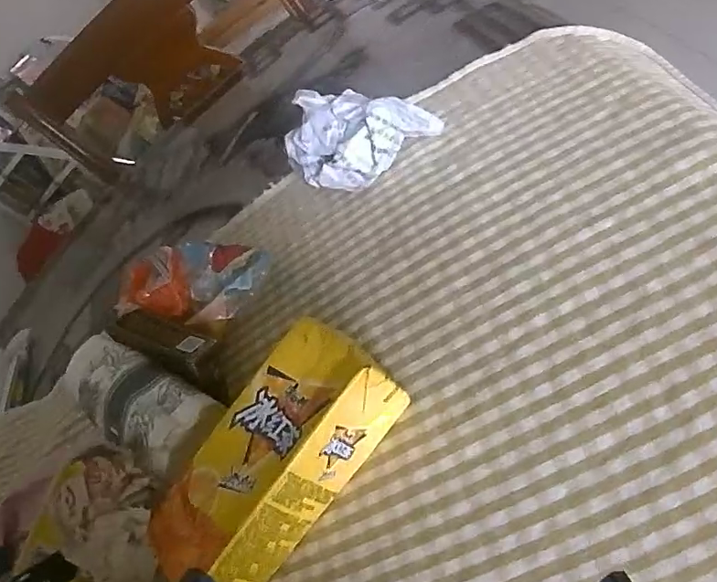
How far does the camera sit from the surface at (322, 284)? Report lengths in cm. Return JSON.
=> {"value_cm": 31.8}
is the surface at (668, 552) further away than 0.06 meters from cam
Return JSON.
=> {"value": true}
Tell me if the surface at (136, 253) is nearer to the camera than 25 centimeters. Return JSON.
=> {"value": false}
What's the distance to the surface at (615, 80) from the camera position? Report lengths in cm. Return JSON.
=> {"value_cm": 28.2}
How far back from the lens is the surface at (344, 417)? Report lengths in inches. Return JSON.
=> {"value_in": 8.6}
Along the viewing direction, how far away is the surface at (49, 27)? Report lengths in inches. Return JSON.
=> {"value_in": 68.2}
